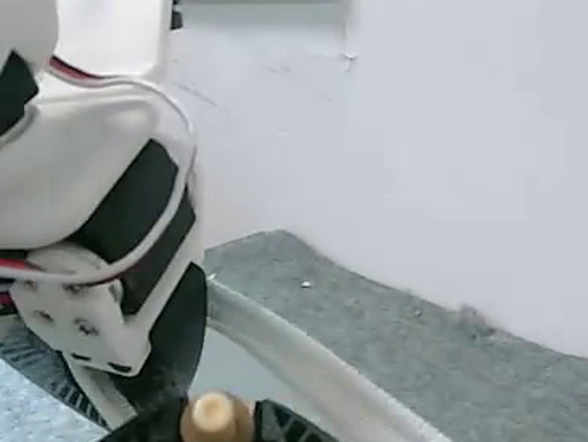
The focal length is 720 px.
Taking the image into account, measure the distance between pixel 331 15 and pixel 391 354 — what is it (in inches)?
10.92

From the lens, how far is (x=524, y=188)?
0.493m

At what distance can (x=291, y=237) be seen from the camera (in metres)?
0.689

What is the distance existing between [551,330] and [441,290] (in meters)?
0.093

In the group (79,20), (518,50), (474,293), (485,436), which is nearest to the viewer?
(79,20)

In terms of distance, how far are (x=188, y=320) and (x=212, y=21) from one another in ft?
1.894

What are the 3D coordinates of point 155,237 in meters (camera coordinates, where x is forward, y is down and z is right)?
(0.164, 0.004, -0.032)

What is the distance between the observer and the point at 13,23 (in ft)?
0.449

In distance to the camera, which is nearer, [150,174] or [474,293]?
[150,174]

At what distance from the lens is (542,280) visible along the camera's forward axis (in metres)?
0.497

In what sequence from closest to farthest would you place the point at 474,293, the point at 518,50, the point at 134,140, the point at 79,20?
the point at 134,140 < the point at 79,20 < the point at 518,50 < the point at 474,293

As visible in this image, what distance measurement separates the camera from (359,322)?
53.9cm

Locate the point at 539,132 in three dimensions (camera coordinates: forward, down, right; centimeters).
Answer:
(47.6, -5.6, 15.7)

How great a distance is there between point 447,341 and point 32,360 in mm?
377

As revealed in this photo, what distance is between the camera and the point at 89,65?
6.80 inches

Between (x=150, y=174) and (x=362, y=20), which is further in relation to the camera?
(x=362, y=20)

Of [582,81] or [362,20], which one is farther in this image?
[362,20]

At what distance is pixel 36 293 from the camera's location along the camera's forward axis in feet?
0.515

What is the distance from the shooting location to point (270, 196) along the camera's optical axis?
2.344 feet

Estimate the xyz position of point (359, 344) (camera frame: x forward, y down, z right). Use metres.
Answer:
(0.511, 0.088, 0.046)

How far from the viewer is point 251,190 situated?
738 mm

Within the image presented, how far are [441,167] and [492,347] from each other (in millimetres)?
137

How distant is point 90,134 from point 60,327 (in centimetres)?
4.5
